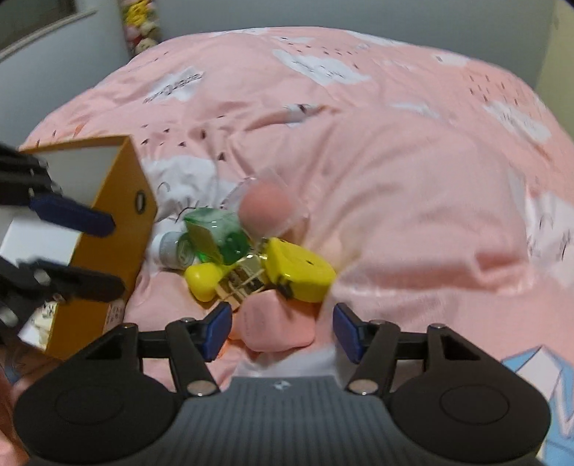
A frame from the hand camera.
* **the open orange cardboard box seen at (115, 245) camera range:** 21.8 cm
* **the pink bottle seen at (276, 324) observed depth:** 17.5 cm
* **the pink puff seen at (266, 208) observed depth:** 24.3 cm
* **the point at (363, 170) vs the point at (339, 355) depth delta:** 7.8 cm
